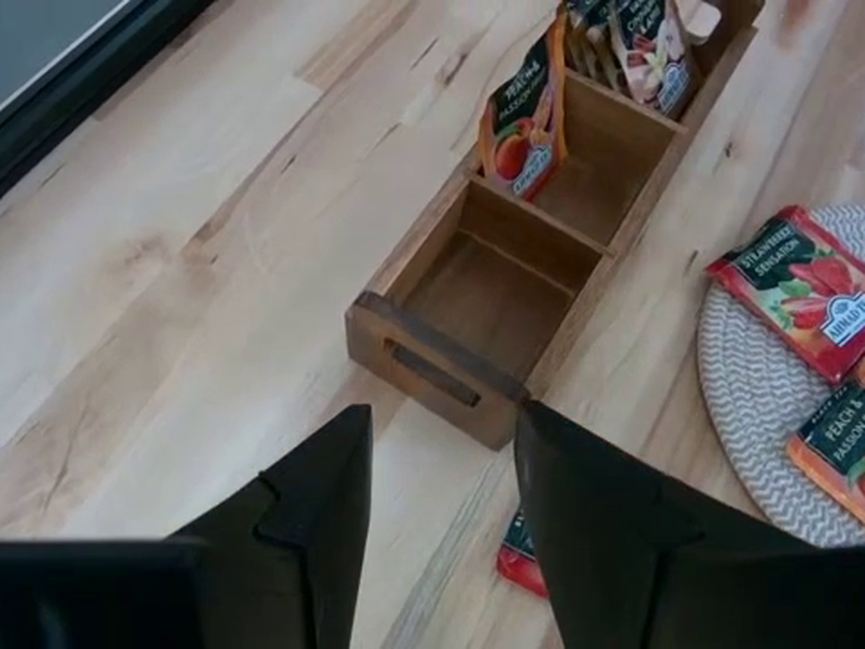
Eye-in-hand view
Question: Where in the image do you see an upright sachet, and how far from the camera (in meters)? If something is missing from the image, reply 'missing'.
Answer: <521, 134>, 0.255 meters

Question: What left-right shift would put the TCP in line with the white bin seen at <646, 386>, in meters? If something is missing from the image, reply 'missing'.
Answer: missing

